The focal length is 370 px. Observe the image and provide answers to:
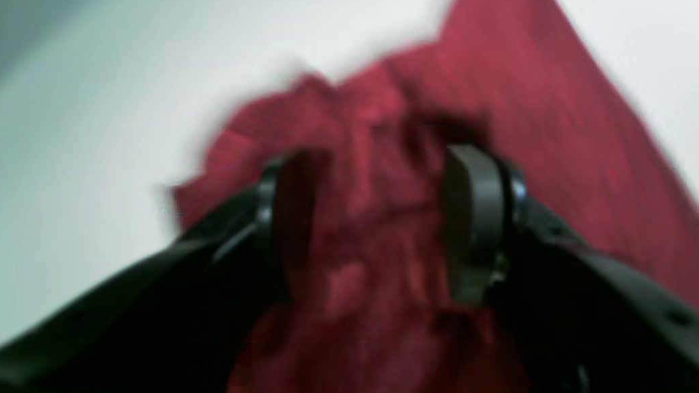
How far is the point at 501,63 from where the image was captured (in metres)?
0.14

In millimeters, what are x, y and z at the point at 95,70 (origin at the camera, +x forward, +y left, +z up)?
(272, 173, 87)

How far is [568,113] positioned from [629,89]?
0.02 m

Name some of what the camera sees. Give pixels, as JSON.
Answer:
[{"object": "T-shirt", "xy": [544, 123]}]

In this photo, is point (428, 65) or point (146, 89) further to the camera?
point (146, 89)

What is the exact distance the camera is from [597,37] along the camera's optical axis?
0.410ft

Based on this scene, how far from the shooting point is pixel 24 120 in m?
0.30

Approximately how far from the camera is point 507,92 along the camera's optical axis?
0.453 ft

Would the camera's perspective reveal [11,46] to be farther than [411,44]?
Yes

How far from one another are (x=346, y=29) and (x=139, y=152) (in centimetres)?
14.6

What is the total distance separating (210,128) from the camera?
20.9cm

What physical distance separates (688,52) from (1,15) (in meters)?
0.50

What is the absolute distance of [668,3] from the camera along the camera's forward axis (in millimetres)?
116

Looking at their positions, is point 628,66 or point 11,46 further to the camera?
point 11,46

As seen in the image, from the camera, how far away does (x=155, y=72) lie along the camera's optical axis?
240 mm

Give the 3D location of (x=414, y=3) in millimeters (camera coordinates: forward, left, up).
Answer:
(165, -30, 88)

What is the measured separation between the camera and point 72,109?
0.28 metres

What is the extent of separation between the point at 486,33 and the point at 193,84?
0.534 ft
